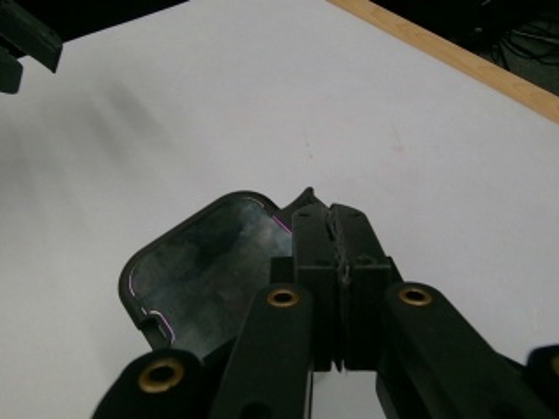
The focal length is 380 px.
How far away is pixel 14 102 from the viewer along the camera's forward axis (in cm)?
38.2

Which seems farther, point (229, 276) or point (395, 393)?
point (229, 276)

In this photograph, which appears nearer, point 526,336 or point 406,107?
point 526,336

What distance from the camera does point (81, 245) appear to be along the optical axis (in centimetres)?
27.5

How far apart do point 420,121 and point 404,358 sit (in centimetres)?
30.5

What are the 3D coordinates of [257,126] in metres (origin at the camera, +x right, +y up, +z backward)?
(-0.019, 0.074, -0.339)

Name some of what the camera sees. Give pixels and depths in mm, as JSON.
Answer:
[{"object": "shiny black lid", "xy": [196, 261], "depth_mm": 153}]

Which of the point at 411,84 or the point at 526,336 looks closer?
the point at 526,336

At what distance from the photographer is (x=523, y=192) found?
10.82 inches

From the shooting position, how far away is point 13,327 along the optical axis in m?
0.240

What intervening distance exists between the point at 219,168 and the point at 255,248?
0.553 ft

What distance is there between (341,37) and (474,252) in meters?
0.288

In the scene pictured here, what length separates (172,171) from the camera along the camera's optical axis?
0.312m

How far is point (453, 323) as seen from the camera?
6.2 centimetres

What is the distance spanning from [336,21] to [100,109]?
28.0cm

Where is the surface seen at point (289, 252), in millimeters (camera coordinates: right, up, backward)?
(4, -17, -148)

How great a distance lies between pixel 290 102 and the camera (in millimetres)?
357

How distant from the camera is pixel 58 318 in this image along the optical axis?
24.1cm
